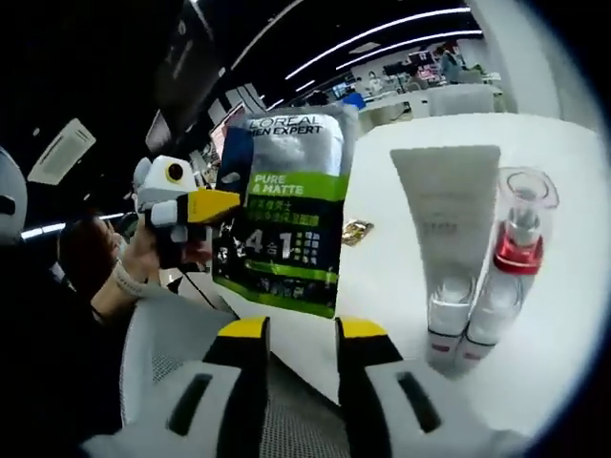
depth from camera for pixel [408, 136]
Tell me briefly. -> 26.1 in from the camera.
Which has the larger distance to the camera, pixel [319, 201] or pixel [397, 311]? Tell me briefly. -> It would be pixel [397, 311].
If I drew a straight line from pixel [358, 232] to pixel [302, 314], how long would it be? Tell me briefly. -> Around 7.1 in.
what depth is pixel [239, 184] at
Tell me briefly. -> Roughly 5.9 in from the viewpoint.
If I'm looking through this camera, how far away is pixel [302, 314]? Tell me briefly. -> The depth is 10.8 in.
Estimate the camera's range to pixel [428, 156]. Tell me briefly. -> The camera is 3.1 in from pixel [428, 156].
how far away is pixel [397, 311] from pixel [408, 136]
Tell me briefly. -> approx 28.4 in
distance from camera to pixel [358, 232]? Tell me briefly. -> I'd estimate 14.2 in.
